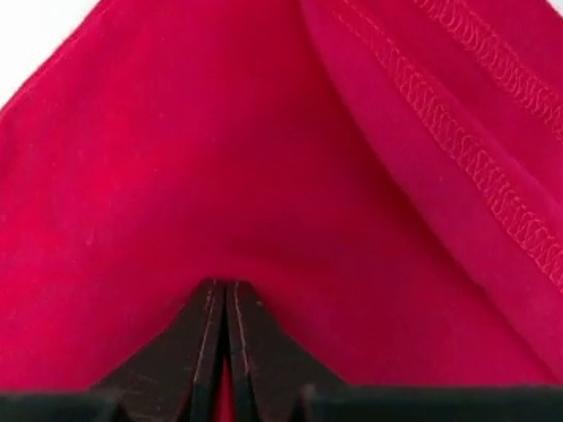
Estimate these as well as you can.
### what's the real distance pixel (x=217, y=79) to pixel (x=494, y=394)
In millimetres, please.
about 117mm

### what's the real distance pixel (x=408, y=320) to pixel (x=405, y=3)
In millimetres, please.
about 74mm

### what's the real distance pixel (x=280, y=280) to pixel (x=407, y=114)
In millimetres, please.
about 48mm

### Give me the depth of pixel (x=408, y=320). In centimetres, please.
about 15.0cm

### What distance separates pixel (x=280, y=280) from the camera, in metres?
about 0.147m

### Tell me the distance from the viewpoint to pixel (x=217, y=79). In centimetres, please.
about 14.2cm

